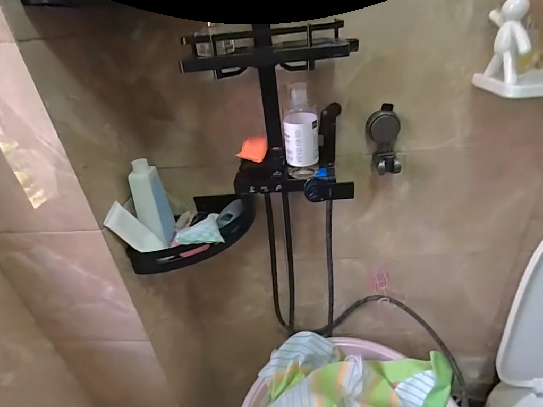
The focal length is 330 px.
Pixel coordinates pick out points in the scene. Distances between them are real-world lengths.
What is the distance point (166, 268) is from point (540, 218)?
2.838 feet

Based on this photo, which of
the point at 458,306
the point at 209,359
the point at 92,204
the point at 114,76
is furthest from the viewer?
the point at 209,359

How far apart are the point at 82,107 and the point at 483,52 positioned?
0.73 metres

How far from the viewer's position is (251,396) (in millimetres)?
859

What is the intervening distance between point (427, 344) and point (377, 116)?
776 millimetres

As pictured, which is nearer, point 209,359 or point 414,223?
point 414,223

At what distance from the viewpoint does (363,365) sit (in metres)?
0.89

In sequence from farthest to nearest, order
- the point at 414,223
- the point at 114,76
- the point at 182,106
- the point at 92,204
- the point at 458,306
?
1. the point at 458,306
2. the point at 414,223
3. the point at 182,106
4. the point at 114,76
5. the point at 92,204

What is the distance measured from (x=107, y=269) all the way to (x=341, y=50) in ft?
1.86

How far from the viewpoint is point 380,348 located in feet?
3.20

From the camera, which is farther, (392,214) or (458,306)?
(458,306)

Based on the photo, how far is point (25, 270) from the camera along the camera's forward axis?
0.66 metres

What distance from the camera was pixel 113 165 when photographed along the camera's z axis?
0.64m

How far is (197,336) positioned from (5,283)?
21.04 inches

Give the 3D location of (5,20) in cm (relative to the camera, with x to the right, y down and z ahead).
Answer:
(-34.5, -23.6, 42.9)

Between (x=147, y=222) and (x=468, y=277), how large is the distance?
2.929ft

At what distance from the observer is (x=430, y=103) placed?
26.18 inches

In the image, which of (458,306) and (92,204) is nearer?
(92,204)

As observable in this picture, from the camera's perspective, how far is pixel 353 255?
900 mm

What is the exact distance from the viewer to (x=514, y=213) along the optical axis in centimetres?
81.6

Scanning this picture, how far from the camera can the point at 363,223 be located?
0.84 meters

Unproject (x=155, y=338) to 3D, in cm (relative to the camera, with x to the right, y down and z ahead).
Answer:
(-26.6, 30.8, 75.9)

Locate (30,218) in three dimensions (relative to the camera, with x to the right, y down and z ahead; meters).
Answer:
(-0.438, 0.028, 0.603)
